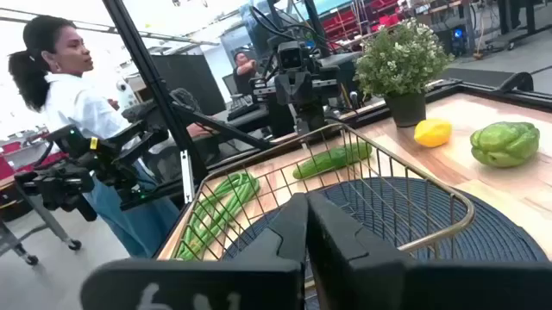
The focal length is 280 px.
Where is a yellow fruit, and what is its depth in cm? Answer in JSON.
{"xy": [434, 128], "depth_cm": 48.7}
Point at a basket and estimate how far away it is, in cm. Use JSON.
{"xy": [418, 225], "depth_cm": 34.4}
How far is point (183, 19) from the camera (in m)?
3.878
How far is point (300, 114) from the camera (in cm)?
74.7
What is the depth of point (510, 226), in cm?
29.4
